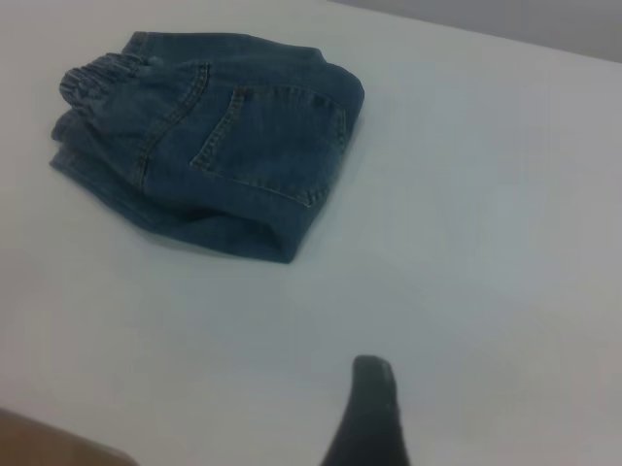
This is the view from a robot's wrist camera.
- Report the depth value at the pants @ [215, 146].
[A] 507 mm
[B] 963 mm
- A
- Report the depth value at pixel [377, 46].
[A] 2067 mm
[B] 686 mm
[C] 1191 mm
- B
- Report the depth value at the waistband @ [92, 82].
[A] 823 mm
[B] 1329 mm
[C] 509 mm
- C
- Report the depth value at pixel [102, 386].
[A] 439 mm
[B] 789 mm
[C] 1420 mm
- A
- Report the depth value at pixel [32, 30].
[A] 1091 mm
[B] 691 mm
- B
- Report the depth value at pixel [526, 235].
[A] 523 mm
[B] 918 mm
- A
